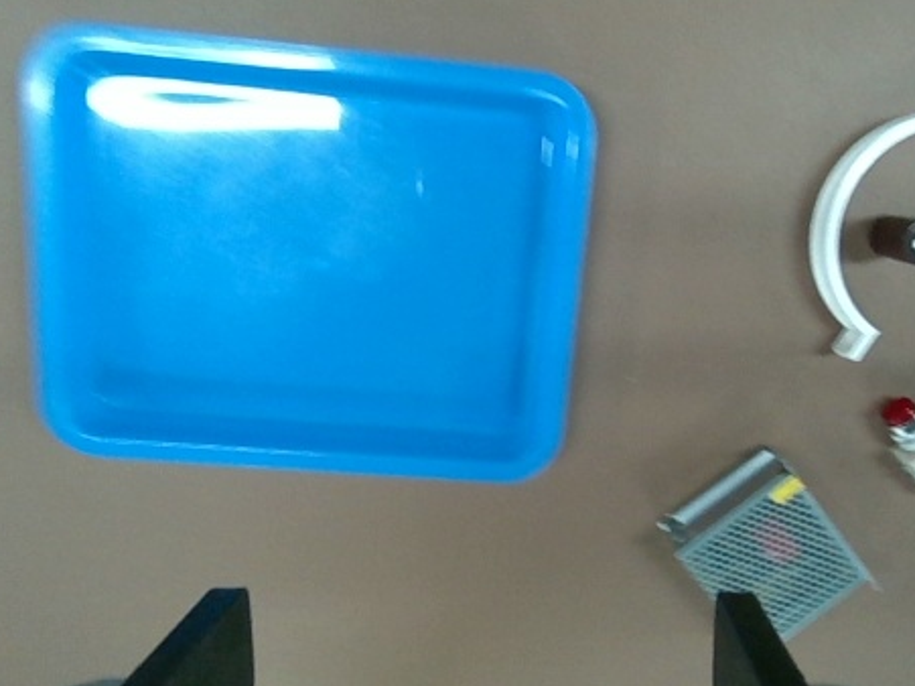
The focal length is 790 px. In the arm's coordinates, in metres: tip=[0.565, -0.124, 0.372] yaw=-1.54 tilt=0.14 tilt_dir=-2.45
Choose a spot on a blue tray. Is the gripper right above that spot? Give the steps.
Blue tray: at (307, 256)
Where the gripper would land: (467, 320)
Error right in the image ≈ -0.103 m
Error up in the image ≈ 0.046 m
Image right, in the arm's axes = (cos(yaw), sin(yaw)) = (cos(-1.54), sin(-1.54)) = (0.031, -1.000)
Image up, in the arm's axes = (-sin(yaw), cos(yaw)) = (1.000, 0.031)
Move = error right × image right + error up × image up = -0.103 × (0.031, -1.000) + 0.046 × (1.000, 0.031) = (0.043, 0.104) m
Goal = tip + move = (0.565, -0.124) + (0.043, 0.104) = (0.608, -0.020) m
Distance to move = √(0.043² + 0.104²) = 0.113 m
Lined up (within 0.02 m)? 0.113 ≥ 0.02, so no
